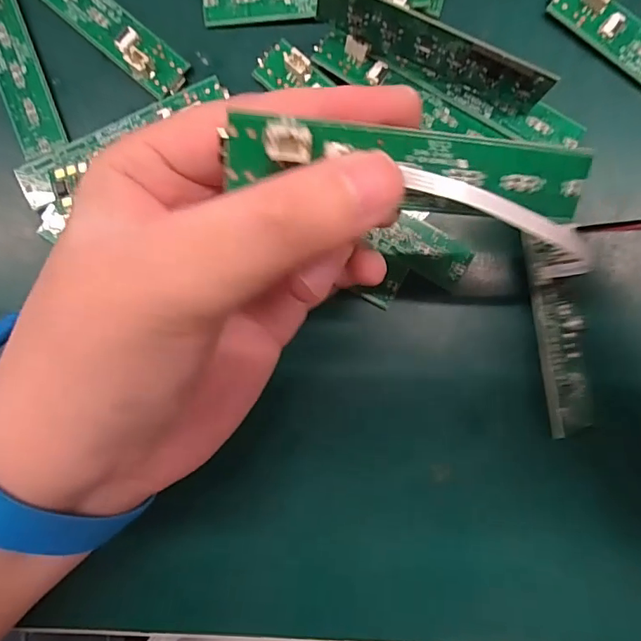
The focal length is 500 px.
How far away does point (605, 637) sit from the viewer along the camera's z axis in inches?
6.93

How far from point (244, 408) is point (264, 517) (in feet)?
0.183

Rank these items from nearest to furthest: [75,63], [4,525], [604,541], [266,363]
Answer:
[4,525] → [266,363] → [604,541] → [75,63]

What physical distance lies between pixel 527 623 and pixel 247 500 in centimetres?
11.5

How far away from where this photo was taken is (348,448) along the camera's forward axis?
7.54 inches

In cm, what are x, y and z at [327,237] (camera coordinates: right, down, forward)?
(0.2, -1.7, 10.1)

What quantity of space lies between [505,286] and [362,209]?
10.2 cm

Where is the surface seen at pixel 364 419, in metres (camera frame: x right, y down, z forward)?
(0.017, 0.039, 0.192)

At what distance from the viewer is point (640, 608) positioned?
175 mm

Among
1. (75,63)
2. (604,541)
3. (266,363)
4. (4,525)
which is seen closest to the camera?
(4,525)

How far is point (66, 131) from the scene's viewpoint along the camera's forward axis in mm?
196

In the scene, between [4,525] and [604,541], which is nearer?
[4,525]

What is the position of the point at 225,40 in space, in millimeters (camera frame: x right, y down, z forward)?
(-35, -105, 192)

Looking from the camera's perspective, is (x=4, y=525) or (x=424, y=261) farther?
(x=424, y=261)

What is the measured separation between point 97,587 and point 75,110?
6.79 inches

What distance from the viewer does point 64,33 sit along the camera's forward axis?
0.657ft

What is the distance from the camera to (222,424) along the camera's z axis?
0.488 ft

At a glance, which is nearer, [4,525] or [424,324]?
[4,525]

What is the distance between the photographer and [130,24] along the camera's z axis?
0.192 m

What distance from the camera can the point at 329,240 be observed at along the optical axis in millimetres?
101

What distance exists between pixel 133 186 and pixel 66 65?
11.6 cm

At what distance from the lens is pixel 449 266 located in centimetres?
18.5

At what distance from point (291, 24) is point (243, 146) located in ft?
0.365
